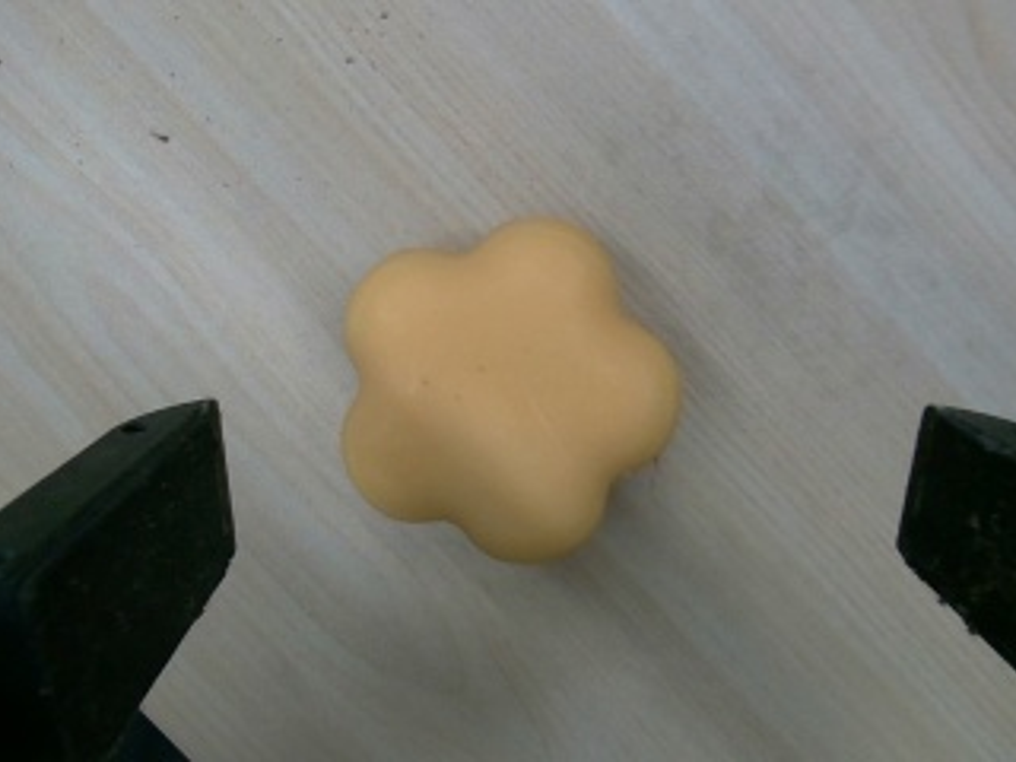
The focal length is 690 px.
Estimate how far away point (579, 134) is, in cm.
15.1
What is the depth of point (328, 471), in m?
0.16
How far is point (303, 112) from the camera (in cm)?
15.3
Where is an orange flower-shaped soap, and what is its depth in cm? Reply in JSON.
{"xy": [519, 398], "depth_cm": 12.0}
